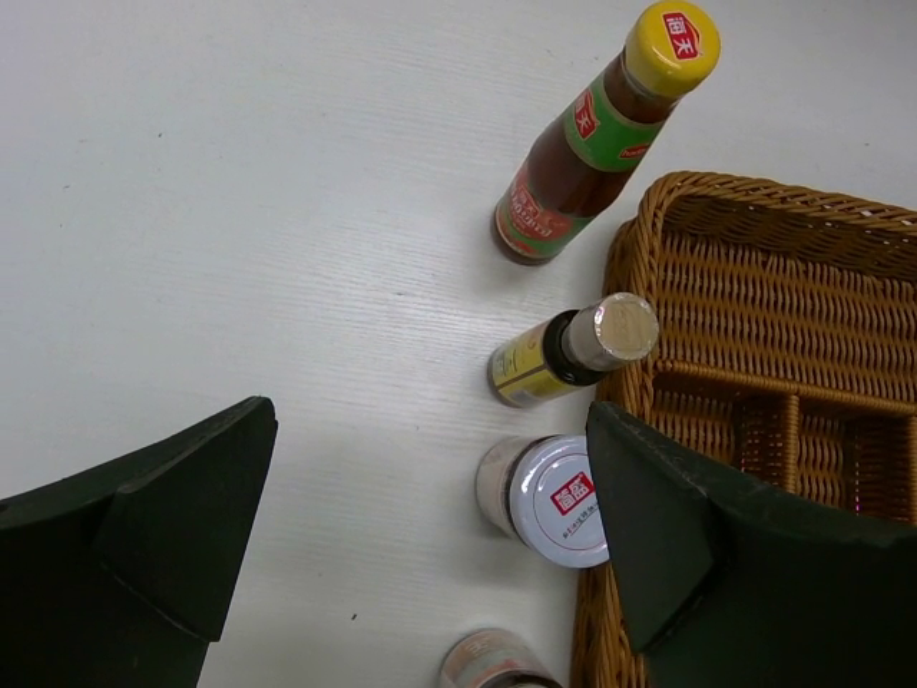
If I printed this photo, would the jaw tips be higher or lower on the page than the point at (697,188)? In the photo, the jaw tips appear lower than the point at (697,188).
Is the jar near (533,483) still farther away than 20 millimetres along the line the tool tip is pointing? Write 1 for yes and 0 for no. 1
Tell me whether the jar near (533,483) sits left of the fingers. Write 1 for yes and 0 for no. 0
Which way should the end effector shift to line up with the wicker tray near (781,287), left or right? It's right for the wicker tray near (781,287).
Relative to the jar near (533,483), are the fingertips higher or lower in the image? In the image, the fingertips appear higher than the jar near (533,483).
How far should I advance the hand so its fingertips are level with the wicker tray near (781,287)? 20.8 centimetres along the approach axis.
